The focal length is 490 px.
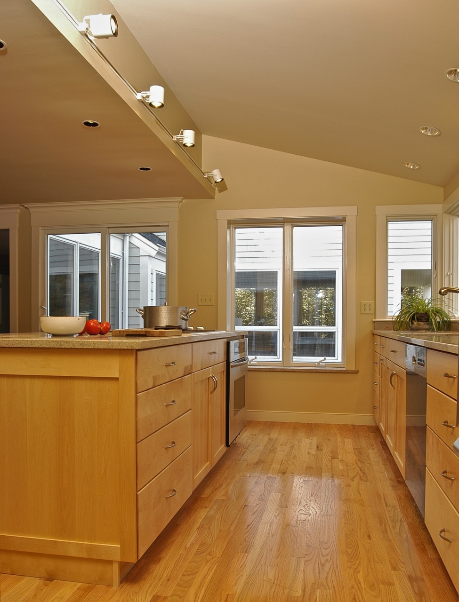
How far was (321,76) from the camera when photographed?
283 centimetres

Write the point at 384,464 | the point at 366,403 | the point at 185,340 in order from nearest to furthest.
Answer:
the point at 185,340 < the point at 384,464 < the point at 366,403

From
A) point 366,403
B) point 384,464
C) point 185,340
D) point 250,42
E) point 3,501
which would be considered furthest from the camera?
point 366,403

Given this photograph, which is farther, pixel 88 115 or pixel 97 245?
pixel 97 245

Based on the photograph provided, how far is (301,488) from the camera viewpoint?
2.72 meters

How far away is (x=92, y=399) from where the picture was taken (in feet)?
5.58

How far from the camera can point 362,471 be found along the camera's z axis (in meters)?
3.03

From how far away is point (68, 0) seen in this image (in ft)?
6.84

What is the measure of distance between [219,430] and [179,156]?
1.89 metres

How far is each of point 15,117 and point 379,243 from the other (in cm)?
304

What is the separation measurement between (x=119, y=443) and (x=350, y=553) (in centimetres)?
104

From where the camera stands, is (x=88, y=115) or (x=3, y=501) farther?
(x=88, y=115)

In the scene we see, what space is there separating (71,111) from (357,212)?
2.65m

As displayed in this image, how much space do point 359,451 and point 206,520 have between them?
1594 millimetres

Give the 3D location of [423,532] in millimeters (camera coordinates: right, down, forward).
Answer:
(855, 1019, 2154)

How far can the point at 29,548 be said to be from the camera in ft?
5.71

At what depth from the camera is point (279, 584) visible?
67.7 inches

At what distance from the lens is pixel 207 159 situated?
181 inches

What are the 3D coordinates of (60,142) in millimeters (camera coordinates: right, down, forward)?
(-1056, -996, 3072)

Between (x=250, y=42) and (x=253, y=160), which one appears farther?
(x=253, y=160)

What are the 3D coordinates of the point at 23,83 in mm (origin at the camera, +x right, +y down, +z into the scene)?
(-966, -1023, 2303)

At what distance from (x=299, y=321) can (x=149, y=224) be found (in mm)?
1687

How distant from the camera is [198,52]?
9.43 feet
